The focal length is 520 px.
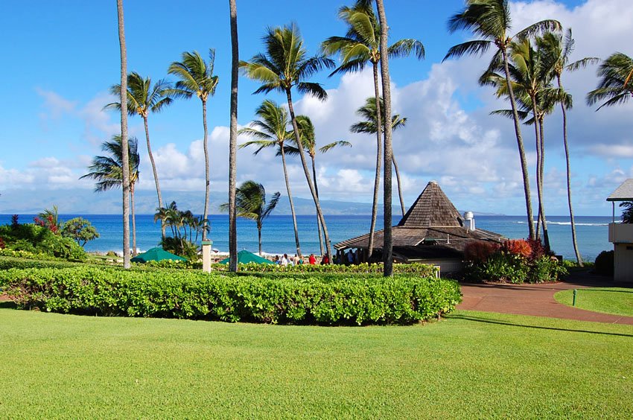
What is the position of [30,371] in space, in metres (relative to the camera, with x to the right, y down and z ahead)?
(-3.43, 1.93, 6.20)

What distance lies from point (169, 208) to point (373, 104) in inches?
575

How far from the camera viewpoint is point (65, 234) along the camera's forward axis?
33812 millimetres

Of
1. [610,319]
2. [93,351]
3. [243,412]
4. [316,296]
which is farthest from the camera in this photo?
[610,319]

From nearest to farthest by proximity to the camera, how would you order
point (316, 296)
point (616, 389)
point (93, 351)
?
point (616, 389)
point (93, 351)
point (316, 296)

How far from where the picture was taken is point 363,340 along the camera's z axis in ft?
27.7

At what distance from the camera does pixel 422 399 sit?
18.1 feet

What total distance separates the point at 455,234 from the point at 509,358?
19.4m

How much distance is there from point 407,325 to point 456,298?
5.94 ft

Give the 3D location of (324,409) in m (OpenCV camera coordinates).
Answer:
(0.08, 2.00, 5.18)

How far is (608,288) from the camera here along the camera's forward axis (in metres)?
20.2

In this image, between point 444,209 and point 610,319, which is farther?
point 444,209

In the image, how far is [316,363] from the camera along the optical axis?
6.77 meters

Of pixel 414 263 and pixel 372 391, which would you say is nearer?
pixel 372 391

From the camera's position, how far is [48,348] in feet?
23.9

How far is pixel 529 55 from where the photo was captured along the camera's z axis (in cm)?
2492

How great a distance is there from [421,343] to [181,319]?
5.23 meters

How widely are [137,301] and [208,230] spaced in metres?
17.2

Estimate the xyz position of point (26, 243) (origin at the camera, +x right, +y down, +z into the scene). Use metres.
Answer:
(-12.42, 1.45, 22.17)

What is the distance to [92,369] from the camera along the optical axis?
630 cm

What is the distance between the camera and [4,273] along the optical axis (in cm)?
1177

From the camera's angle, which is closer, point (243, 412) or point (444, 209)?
point (243, 412)

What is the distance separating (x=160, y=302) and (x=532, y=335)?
744cm
